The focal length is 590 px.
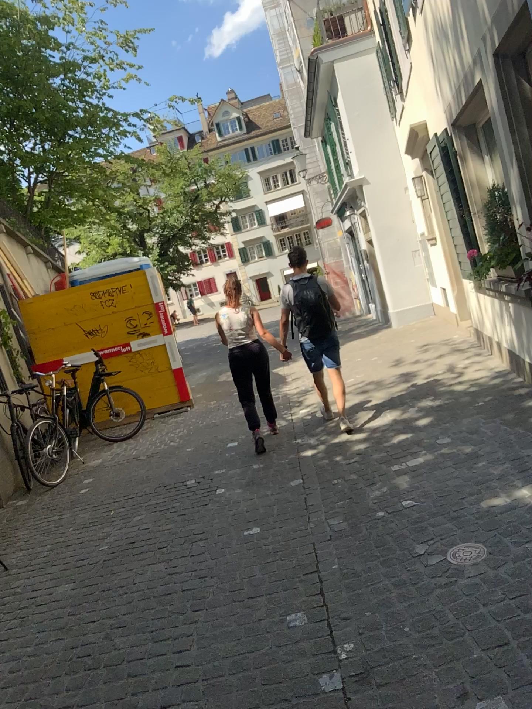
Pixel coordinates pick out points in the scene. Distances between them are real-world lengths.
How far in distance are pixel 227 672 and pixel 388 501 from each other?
1.55 meters

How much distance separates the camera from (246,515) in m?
4.00

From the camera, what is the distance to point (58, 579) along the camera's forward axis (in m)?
3.64

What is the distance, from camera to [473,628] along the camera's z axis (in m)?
2.23

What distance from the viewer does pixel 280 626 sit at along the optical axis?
2.60 m

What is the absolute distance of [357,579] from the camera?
9.21 feet

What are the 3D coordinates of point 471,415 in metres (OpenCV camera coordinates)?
(1.61, 0.50, 4.70)

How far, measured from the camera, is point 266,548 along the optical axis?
3412mm

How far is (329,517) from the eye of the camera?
3600mm

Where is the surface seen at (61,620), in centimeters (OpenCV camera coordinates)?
(-107, 140, 310)

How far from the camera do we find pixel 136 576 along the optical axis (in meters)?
3.43

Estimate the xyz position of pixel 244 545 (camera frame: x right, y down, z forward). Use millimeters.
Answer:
(-137, 1145, 3525)

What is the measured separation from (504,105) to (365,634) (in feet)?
10.8

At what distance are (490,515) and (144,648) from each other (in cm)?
180

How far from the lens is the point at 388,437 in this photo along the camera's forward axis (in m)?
4.82

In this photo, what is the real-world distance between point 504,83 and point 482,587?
10.1ft
